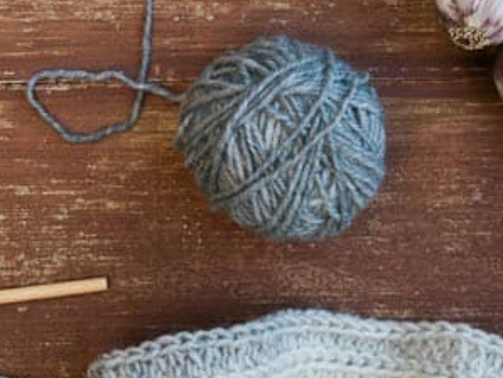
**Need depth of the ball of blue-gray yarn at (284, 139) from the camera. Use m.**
0.745 m from the camera.

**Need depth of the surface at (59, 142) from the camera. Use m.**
0.825 m from the camera.

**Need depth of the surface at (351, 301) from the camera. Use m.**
0.821 m from the camera.

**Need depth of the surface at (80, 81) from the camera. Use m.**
0.823 m from the camera.

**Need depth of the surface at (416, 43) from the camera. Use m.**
0.821 m from the camera.

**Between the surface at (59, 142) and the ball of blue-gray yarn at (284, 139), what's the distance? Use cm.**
About 12.4 cm.

